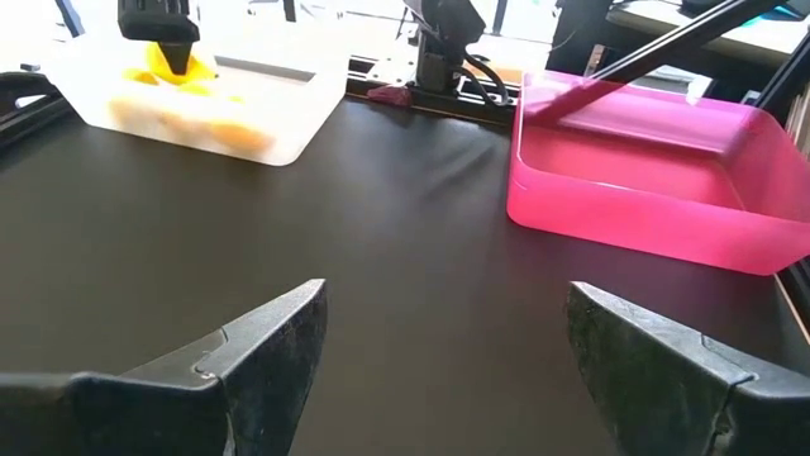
Without any mirroring error, which side of the gripper does the yellow fruit at (x=198, y=71) show up on in the camera image, right or left?
A: left
B: right
A: left
Going by the picture, should the pink basket at (x=660, y=175) be shifted left or right to make it less off-centre?
A: left
B: right
A: left
For someone behind the camera facing the same way, is the yellow fruit at (x=198, y=71) on their left-hand side?
A: yes
B: no
A: yes
